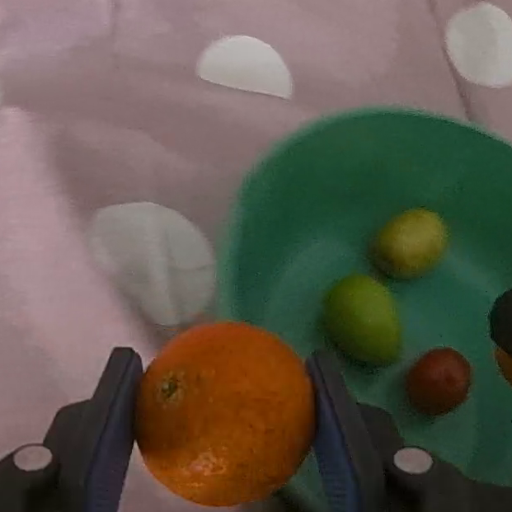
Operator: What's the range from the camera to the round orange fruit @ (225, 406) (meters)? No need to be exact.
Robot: 0.09 m
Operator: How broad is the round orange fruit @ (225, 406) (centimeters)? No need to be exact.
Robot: 4 cm
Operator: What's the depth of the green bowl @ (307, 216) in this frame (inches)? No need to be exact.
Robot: 10 in
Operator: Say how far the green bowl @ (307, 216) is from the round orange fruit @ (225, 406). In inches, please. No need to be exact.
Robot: 7 in
